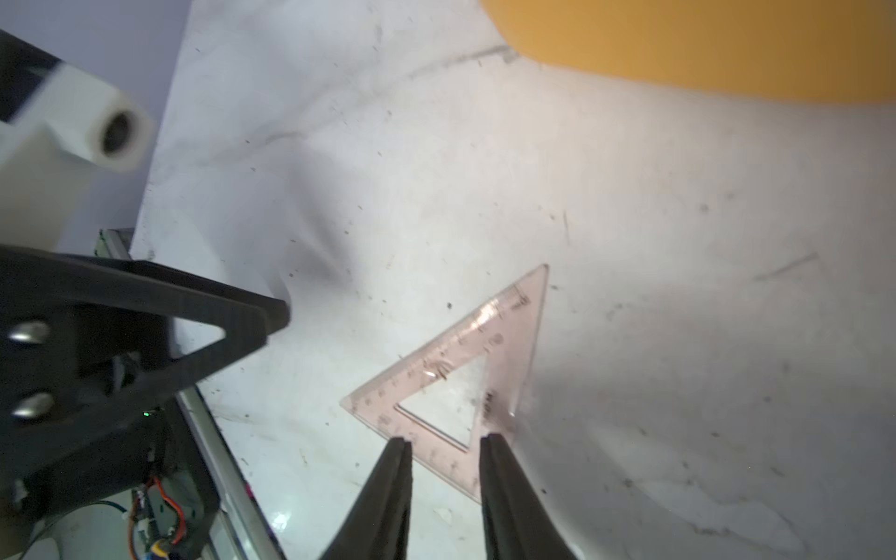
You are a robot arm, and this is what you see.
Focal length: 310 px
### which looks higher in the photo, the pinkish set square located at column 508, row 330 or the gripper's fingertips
the pinkish set square located at column 508, row 330

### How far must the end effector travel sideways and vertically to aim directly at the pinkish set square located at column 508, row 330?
1.0 in to the right, 0.7 in up

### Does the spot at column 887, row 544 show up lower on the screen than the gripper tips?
yes

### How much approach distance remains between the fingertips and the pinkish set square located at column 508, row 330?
1.4 in

